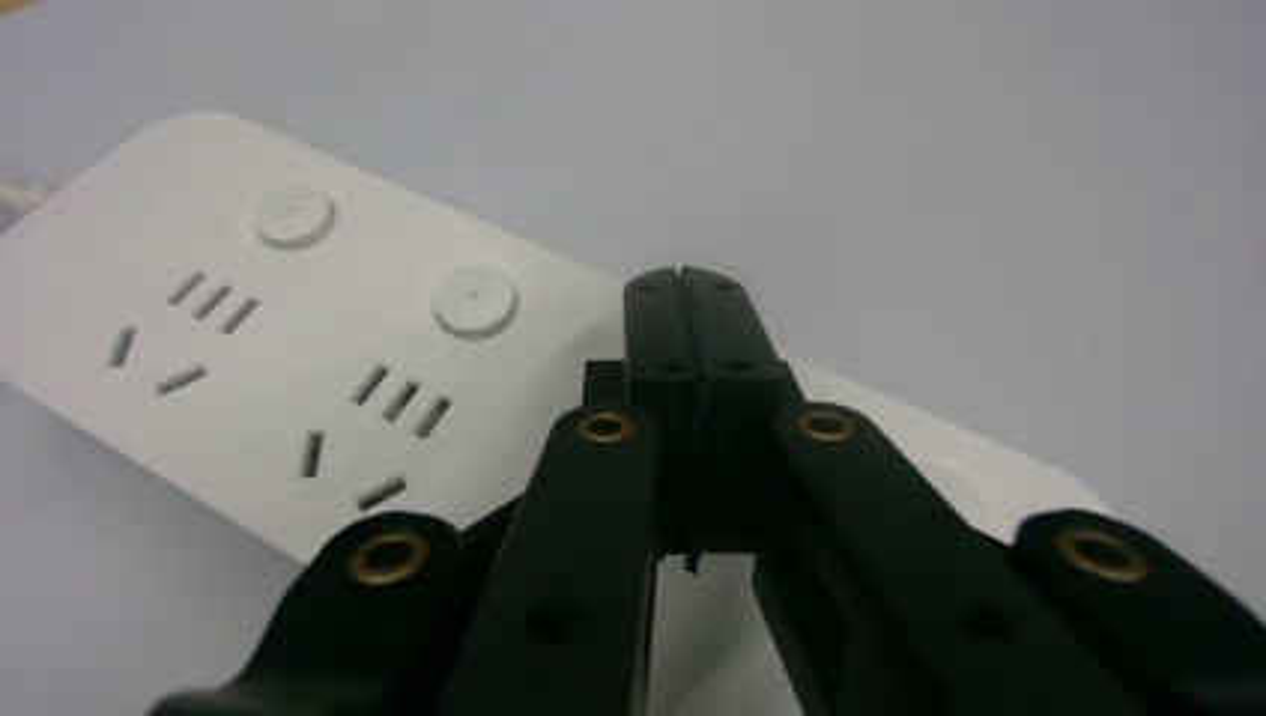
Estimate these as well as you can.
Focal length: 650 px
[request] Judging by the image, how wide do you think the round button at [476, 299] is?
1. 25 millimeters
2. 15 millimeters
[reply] 2
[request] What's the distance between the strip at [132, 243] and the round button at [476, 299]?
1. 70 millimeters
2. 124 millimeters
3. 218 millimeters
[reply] 1
